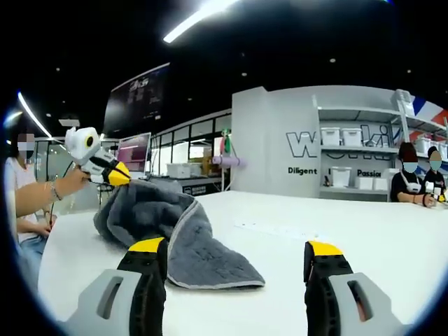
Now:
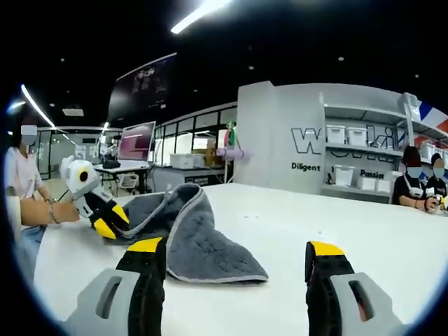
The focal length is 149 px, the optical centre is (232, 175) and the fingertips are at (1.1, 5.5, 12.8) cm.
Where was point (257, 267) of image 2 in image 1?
[254, 272]
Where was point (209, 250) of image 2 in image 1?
[207, 258]
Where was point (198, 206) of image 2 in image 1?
[195, 216]
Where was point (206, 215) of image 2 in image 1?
[204, 224]
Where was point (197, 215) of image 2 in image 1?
[195, 224]
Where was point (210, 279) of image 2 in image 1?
[208, 285]
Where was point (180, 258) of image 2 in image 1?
[179, 265]
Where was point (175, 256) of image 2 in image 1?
[174, 264]
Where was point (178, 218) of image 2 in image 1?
[177, 227]
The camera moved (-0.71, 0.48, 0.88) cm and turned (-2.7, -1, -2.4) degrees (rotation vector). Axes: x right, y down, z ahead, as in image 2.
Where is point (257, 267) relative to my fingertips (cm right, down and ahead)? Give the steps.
Same point in image 1: (254, 272)
Lens distortion: too large to triangulate
Depth ≈ 19.4 cm
Right of the camera ≈ 3.9 cm
Down from the camera ≈ 14.1 cm
From the fingertips = (right, down, depth) − fingertips = (3.9, 14.1, 19.4) − (1.1, 5.5, 12.8) = (2.8, 8.6, 6.6) cm
If I closed now, would that point be between the fingertips? no
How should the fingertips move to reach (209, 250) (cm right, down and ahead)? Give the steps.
Same point in image 1: (207, 258)
Lens distortion: too large to triangulate
Depth ≈ 22.3 cm
Right of the camera ≈ -3.9 cm
Down from the camera ≈ 12.7 cm
From the fingertips = (right, down, depth) − fingertips = (-3.9, 12.7, 22.3) − (1.1, 5.5, 12.8) = (-5.0, 7.2, 9.5) cm
If I closed now, would that point be between the fingertips? no
